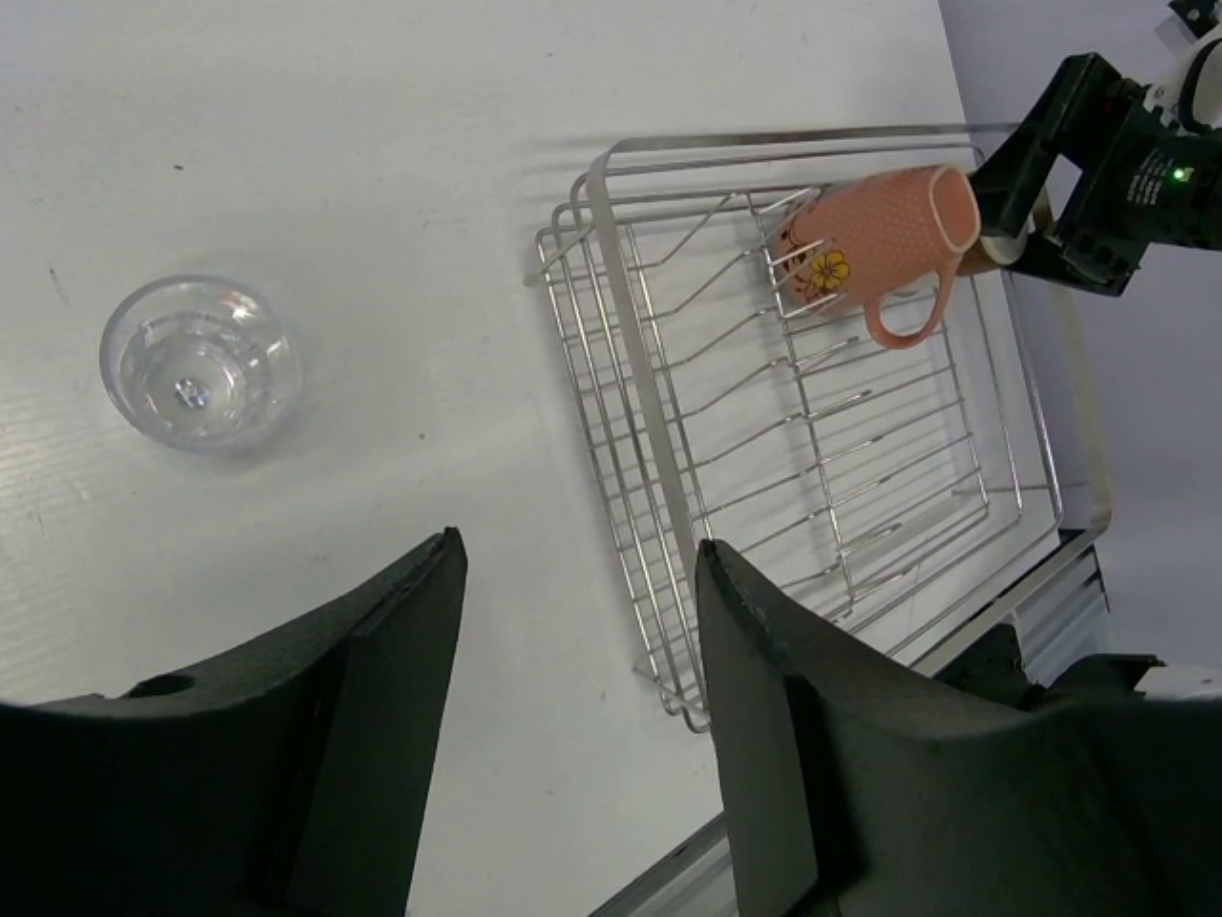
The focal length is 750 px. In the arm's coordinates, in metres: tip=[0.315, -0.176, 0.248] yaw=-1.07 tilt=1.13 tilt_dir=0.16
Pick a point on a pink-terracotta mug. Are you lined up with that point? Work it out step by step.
Pink-terracotta mug: at (875, 234)
Where the gripper would land if lowered straight down: (306, 557)
Error right in the image: about 0.284 m
Error up in the image: about 0.194 m
Image right, in the arm's axes = (cos(yaw), sin(yaw)) = (cos(-1.07), sin(-1.07)) = (0.480, -0.877)
Image up, in the arm's axes = (-sin(yaw), cos(yaw)) = (0.877, 0.480)
Move = error right * image right + error up * image up = 0.284 * (0.480, -0.877) + 0.194 * (0.877, 0.480) = (0.306, -0.156) m
Target = tip + move = (0.315, -0.176) + (0.306, -0.156) = (0.621, -0.332) m
Length of the move = sqrt(0.306^2 + (-0.156)^2) = 0.343 m
Lined up (within 0.02 m)? 0.343 >= 0.02, so no
